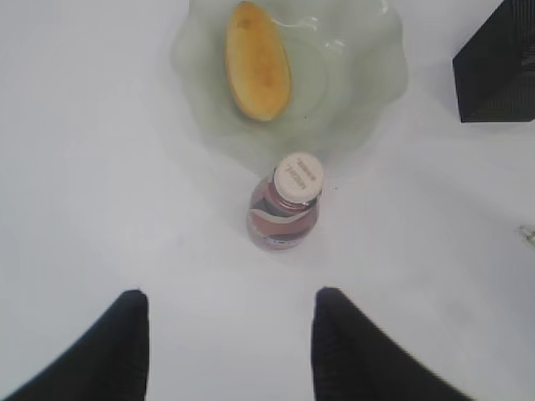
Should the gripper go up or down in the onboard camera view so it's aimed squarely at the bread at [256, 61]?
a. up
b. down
a. up
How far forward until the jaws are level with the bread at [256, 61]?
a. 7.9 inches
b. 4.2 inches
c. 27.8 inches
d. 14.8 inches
d. 14.8 inches
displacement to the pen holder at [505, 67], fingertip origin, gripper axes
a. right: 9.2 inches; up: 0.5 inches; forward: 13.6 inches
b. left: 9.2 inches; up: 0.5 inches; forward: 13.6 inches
a. right: 9.2 inches; up: 0.5 inches; forward: 13.6 inches
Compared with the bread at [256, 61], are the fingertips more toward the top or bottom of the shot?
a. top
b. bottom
b. bottom
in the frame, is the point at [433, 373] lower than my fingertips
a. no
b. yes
b. yes
